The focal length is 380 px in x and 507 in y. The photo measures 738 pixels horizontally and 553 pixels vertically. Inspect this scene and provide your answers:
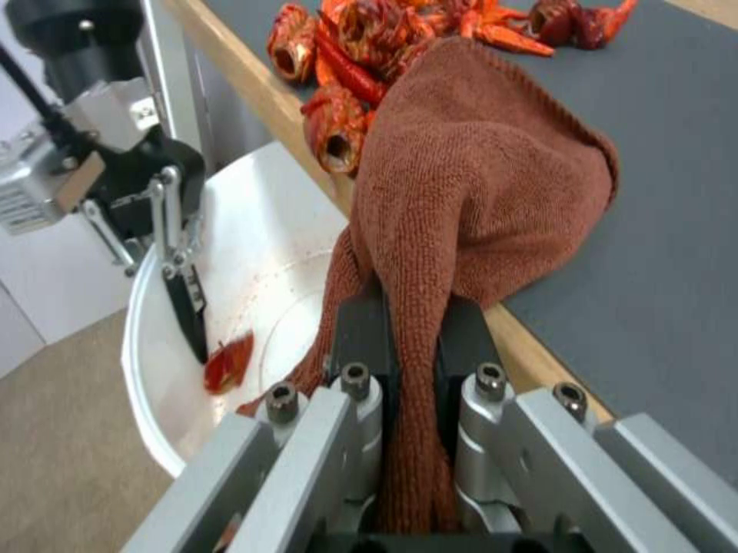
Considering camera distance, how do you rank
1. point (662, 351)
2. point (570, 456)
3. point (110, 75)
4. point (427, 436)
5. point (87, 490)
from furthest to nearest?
point (87, 490), point (110, 75), point (662, 351), point (427, 436), point (570, 456)

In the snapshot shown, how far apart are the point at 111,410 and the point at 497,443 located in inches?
39.70

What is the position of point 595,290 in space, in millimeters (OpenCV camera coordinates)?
(95, 3, 158)

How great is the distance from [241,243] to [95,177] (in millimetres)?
121

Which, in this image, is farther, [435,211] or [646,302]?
[646,302]

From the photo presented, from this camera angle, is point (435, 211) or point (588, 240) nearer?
point (435, 211)

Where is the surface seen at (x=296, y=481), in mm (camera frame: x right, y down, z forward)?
(-12, 25, 62)

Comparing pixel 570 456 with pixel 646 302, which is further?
pixel 646 302

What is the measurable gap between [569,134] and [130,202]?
0.872 feet

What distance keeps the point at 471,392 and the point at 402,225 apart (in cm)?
4.5

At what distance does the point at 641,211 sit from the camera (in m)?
0.190

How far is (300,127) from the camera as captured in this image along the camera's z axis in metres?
0.211

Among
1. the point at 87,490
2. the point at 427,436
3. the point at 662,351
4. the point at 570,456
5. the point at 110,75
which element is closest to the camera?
the point at 570,456

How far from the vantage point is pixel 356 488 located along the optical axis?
3.42 inches

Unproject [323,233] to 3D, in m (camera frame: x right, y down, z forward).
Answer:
(-0.043, -0.033, 0.340)

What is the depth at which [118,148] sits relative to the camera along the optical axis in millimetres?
227

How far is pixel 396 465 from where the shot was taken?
0.301ft

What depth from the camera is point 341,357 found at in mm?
95

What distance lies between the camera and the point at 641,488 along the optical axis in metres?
0.068

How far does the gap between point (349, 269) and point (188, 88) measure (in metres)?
0.760

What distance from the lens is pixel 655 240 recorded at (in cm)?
17.9

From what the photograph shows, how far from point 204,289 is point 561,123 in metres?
0.264

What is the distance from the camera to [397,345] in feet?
0.339
